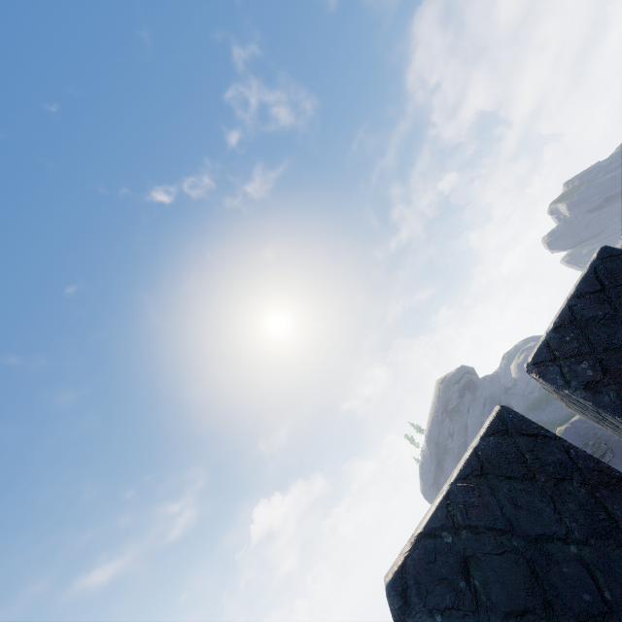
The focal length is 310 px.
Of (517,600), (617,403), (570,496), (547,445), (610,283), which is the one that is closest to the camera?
(517,600)

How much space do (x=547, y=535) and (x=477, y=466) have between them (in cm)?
37

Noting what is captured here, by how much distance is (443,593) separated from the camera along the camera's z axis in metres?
1.26

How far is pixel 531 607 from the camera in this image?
4.05ft

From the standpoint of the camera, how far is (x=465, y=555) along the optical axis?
137 cm

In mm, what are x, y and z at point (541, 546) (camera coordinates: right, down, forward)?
(1039, 1060, 1399)

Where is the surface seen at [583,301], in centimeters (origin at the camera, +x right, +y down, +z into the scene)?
(244, -8, 278)

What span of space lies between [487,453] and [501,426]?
24cm

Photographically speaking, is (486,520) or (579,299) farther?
(579,299)

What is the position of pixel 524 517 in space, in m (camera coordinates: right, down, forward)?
(1.02, 0.99, 1.49)

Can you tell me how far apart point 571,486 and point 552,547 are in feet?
1.24

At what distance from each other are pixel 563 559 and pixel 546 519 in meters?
0.16

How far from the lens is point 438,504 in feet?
5.07

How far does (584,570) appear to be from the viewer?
133cm

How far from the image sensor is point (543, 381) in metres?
2.81

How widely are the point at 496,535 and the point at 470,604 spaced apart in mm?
323

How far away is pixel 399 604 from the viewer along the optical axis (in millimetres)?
1253

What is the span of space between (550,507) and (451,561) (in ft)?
2.00

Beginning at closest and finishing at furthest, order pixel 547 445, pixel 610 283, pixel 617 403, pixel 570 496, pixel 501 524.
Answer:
pixel 501 524
pixel 570 496
pixel 547 445
pixel 617 403
pixel 610 283

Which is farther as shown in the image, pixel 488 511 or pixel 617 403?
pixel 617 403

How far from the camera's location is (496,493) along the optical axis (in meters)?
1.58

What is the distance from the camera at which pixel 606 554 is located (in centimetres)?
138

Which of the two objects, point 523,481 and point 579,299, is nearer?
point 523,481
